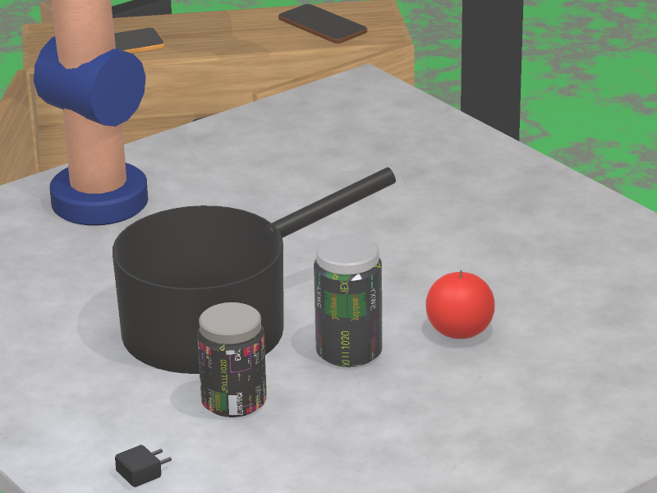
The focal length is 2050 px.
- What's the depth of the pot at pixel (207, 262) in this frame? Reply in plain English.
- Around 2.5 m.
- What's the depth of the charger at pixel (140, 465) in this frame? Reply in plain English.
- Around 2.2 m.
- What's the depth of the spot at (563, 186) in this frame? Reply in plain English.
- Around 2.8 m.
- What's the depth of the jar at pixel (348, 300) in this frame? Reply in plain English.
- Around 2.3 m.
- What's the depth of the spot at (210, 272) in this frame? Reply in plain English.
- Around 2.5 m.
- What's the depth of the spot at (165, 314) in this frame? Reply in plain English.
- Around 2.3 m.
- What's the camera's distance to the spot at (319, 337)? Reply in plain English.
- 2.4 m.
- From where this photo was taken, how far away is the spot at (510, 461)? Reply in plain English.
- 2.2 m or so.
